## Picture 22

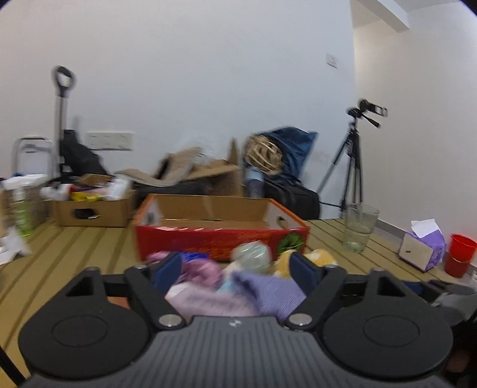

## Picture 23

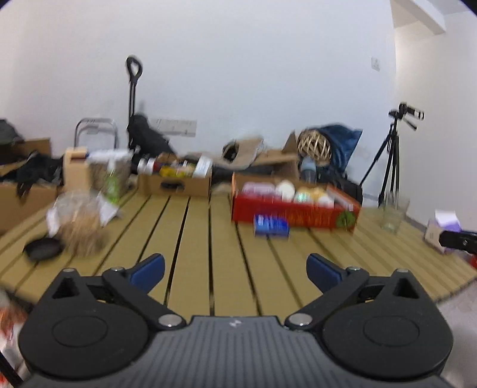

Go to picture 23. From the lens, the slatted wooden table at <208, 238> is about 0.44 m away.
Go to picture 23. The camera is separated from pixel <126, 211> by 0.50 m.
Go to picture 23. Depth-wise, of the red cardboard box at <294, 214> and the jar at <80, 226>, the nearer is the jar.
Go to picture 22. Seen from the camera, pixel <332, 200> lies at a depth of 1.44 m.
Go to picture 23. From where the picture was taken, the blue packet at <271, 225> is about 0.47 m away.
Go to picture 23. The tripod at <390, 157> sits 1.07 m from the camera.
